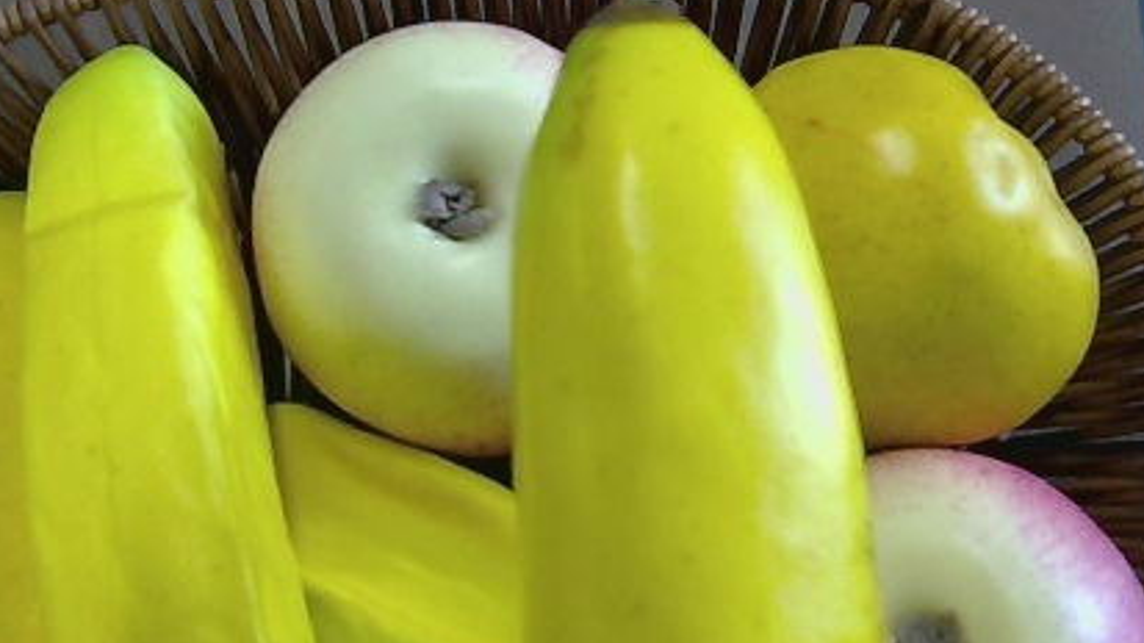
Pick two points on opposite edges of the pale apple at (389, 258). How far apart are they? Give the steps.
Actual size ≈ 7.1 cm
Opposite edges: (367, 422), (421, 27)
Apparent size = sqrt((421 - 367)^2 + (422 - 27)^2) = 399 px
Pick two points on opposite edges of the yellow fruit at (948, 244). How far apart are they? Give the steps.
Actual size ≈ 7.2 cm
Opposite edges: (886, 48), (1008, 431)
Apparent size = sqrt((1008 - 886)^2 + (431 - 48)^2) = 402 px
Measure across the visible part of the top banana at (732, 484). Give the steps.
Actual size ≈ 3.2 cm
Opposite edges: (516, 491), (865, 480)
Apparent size = sqrt((865 - 516)^2 + (491 - 480)^2) = 349 px
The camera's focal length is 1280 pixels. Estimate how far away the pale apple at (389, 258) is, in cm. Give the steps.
Distance from the camera = focal length * actual size / apparent size = 1280 * 7.1 / 399 = 22.8 cm
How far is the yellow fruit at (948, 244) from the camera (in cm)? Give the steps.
Distance from the camera = focal length * actual size / apparent size = 1280 * 7.2 / 402 = 22.9 cm
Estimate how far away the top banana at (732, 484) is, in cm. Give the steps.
Distance from the camera = focal length * actual size / apparent size = 1280 * 3.2 / 349 = 11.7 cm
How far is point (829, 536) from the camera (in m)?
0.11
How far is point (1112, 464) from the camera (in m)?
0.26
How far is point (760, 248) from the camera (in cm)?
11.8
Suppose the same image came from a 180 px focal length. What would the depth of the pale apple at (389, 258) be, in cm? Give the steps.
Distance from the camera = focal length * actual size / apparent size = 180 * 7.1 / 399 = 3.2 cm
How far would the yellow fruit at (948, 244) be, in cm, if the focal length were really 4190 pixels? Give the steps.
Distance from the camera = focal length * actual size / apparent size = 4190 * 7.2 / 402 = 75.0 cm
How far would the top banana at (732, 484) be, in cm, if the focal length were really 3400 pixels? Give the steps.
Distance from the camera = focal length * actual size / apparent size = 3400 * 3.2 / 349 = 31.2 cm
